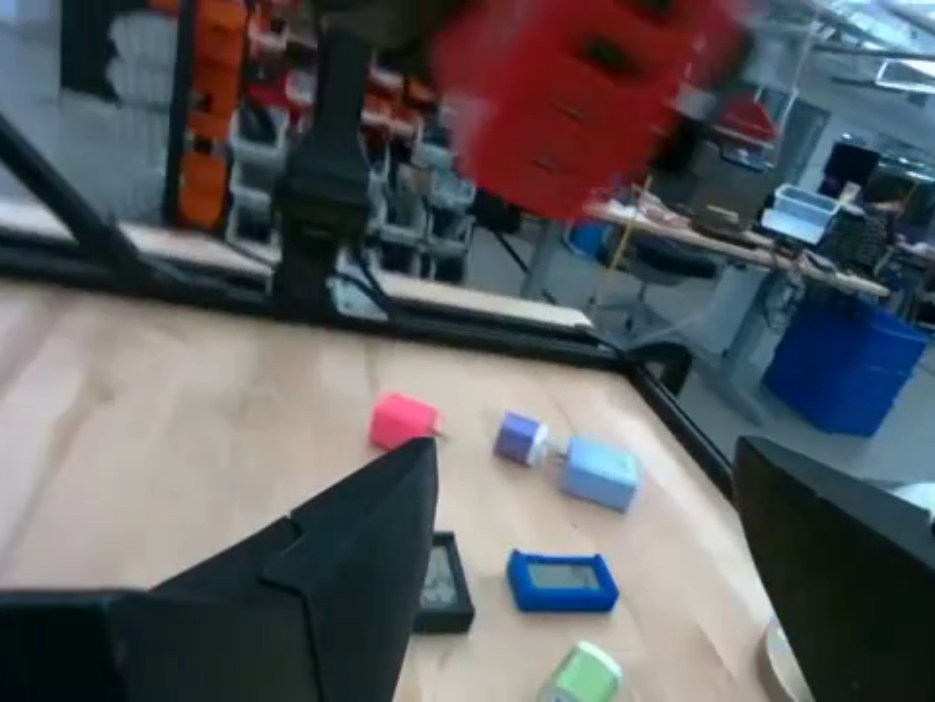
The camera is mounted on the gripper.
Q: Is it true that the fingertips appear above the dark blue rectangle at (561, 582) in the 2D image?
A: yes
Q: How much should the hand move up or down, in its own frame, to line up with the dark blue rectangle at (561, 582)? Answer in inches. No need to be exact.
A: 8in down
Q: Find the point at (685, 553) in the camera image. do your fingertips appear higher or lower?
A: higher
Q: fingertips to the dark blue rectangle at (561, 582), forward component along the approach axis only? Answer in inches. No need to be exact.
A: 8in
